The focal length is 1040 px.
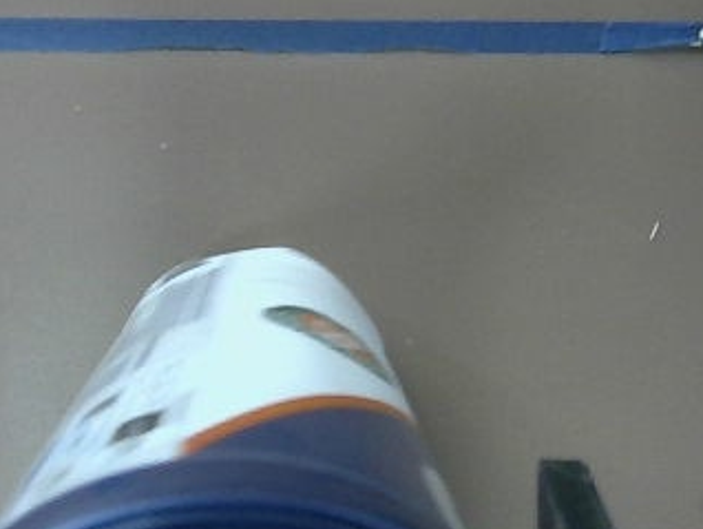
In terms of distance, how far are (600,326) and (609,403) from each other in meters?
0.025

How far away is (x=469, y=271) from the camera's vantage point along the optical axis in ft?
1.053

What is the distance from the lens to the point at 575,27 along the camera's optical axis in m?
0.315

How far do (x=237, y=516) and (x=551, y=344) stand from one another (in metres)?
0.218

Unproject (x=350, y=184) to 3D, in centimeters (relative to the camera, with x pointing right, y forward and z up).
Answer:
(0.0, 31.9, 2.4)

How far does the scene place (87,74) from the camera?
0.316 meters

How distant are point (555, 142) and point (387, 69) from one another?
2.22 inches

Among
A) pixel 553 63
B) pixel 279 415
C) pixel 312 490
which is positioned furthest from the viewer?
pixel 553 63

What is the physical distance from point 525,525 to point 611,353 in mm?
62

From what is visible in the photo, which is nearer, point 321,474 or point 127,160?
point 321,474

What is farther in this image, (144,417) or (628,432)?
(628,432)

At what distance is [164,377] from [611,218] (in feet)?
0.595

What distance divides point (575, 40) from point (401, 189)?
0.231ft

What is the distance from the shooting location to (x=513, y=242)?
1.051 feet

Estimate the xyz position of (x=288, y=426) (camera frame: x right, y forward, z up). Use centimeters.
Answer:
(-0.9, 14.6, -2.3)

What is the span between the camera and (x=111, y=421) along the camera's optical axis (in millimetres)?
165

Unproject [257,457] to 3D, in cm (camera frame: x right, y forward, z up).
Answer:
(-1.2, 13.1, -2.4)

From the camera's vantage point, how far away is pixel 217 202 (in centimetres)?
31.9

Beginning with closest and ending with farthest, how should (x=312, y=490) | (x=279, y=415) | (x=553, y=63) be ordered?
(x=312, y=490), (x=279, y=415), (x=553, y=63)

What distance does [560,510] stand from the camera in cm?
14.0

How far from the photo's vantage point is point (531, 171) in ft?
1.046

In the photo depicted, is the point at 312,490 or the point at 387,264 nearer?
the point at 312,490

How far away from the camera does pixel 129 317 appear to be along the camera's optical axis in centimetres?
32.1
